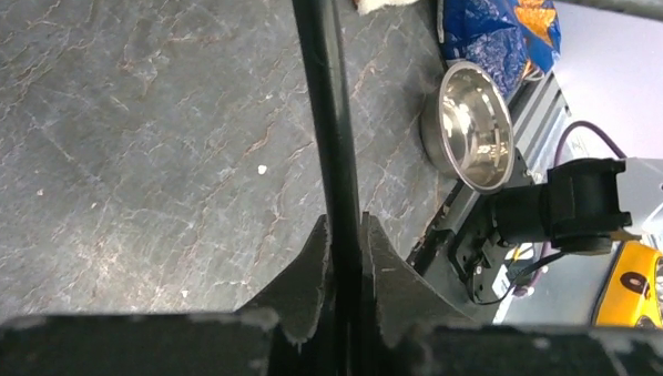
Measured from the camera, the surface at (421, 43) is 49.1 cm away.
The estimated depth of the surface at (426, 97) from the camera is 48.3 cm.
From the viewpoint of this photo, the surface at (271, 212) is 34.4 cm away.
